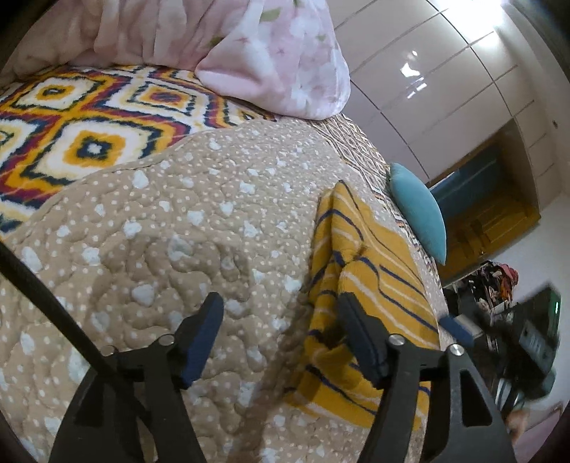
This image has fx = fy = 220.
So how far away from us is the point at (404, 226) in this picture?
Around 64.7 cm
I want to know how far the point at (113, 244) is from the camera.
Around 9.6 cm
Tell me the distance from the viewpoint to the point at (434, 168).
Around 170.4 cm
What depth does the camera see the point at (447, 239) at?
Around 246.9 cm
